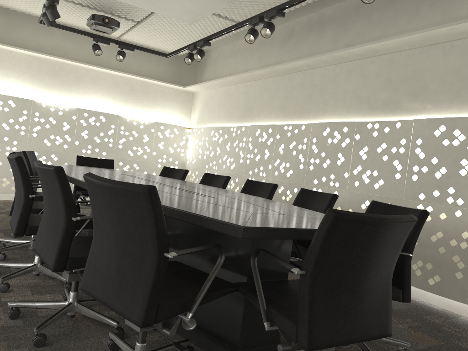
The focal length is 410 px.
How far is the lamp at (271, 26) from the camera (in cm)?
314.7
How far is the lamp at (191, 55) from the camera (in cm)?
433.6
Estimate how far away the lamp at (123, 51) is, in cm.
465.2
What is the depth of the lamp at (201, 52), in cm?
414.7
